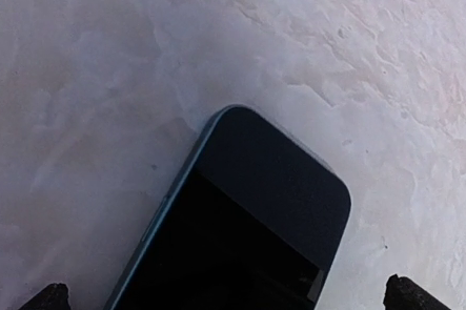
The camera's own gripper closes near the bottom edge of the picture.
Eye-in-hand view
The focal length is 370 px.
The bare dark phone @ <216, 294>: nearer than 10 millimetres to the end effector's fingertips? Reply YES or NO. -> NO.
